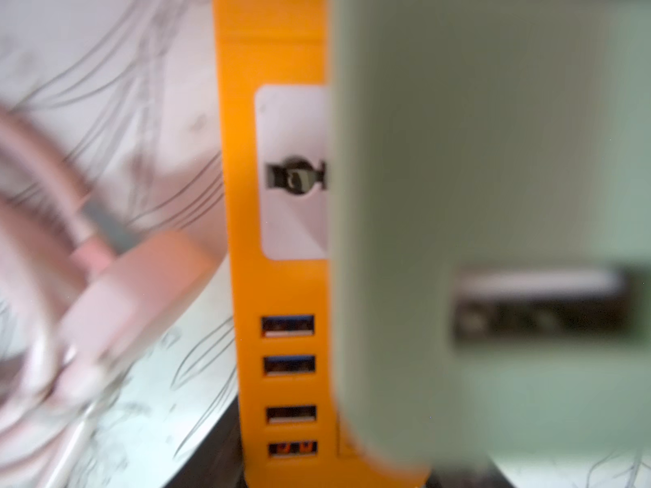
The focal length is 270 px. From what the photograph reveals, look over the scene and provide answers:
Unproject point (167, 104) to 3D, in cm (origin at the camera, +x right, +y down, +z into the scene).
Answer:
(-4.9, -4.0, 8.6)

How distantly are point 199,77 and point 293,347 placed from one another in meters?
0.079

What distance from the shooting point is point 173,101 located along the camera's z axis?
8.6cm

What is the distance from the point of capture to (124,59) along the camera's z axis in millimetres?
84

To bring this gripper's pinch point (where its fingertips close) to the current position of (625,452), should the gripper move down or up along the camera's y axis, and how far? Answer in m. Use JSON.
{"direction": "down", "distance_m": 0.034}

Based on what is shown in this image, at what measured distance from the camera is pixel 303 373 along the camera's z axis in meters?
0.063

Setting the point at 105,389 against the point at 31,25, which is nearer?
the point at 31,25

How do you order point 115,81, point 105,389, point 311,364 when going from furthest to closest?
point 105,389
point 115,81
point 311,364

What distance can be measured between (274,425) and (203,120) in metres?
0.083

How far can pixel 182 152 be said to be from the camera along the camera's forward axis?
0.293 feet

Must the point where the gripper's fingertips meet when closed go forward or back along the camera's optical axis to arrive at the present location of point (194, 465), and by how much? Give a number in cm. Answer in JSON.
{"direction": "back", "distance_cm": 3.4}

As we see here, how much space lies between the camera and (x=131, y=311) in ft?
0.211

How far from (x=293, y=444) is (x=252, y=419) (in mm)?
11

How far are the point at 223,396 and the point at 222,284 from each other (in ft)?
0.136

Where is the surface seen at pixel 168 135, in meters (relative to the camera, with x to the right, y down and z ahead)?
(-0.049, -0.032, 0.088)

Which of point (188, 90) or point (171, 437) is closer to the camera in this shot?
point (188, 90)

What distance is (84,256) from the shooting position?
0.307 feet

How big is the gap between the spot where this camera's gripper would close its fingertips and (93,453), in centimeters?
9.8

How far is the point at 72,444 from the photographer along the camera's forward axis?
109 mm

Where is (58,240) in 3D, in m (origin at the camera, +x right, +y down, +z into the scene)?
(-0.087, -0.001, 0.094)

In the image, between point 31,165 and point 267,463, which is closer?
point 267,463

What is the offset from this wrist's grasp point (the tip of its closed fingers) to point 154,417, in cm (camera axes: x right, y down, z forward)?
(-6.9, 1.2, 1.2)

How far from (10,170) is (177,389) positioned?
0.281ft

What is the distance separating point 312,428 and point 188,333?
5.9 centimetres

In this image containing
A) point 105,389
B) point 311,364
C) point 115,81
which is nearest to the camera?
point 311,364

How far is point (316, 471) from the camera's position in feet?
0.218

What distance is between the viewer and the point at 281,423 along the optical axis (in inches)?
2.52
